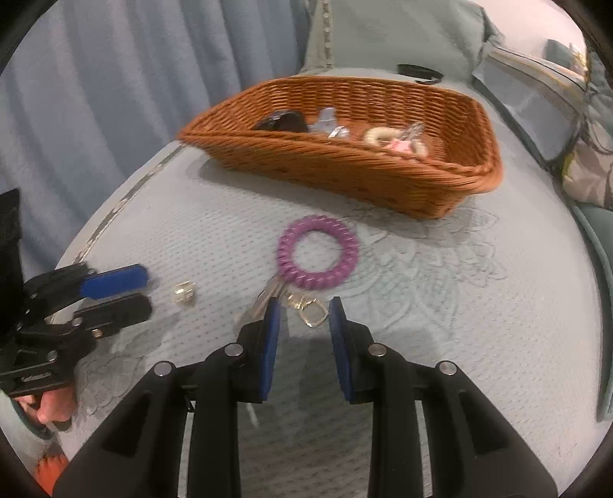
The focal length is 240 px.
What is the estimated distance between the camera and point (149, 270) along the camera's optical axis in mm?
173

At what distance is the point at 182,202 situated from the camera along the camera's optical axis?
0.743 ft

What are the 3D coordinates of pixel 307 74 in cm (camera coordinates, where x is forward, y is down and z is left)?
(72.4, -66.6, -0.7)

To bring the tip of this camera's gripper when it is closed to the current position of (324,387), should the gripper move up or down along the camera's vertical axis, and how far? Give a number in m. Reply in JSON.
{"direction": "down", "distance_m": 0.033}

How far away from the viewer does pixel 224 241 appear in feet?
0.584

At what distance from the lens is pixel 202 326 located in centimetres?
13.5

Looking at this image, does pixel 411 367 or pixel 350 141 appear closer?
pixel 411 367

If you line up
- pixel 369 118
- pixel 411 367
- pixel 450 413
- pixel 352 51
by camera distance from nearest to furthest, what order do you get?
pixel 450 413 → pixel 411 367 → pixel 369 118 → pixel 352 51

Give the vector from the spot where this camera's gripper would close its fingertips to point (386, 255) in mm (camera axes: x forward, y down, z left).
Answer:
(18, -32, -52)

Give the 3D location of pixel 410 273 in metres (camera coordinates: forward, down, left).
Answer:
(0.137, 0.015, -0.066)

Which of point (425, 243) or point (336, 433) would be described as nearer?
point (336, 433)

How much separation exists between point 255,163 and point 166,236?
0.357 ft

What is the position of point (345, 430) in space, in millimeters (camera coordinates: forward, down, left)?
(88, 87, -19)

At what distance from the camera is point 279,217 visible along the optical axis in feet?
0.602

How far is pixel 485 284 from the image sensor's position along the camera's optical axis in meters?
0.123

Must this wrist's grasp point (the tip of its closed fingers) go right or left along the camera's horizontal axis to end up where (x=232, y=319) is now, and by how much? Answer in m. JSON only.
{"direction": "left", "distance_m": 0.046}

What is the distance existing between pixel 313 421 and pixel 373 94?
315 millimetres

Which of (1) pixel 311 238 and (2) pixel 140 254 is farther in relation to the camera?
(2) pixel 140 254

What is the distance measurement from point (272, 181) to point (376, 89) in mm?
174

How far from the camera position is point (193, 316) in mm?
141

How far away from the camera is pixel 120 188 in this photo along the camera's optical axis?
0.341m

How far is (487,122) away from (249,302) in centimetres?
23.3

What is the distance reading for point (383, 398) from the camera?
0.185 ft

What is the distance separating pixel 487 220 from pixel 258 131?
0.197 meters

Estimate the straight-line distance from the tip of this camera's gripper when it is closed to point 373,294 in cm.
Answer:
4.0

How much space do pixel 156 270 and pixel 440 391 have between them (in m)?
0.207

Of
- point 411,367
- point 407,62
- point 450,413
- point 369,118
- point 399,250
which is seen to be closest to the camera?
point 450,413
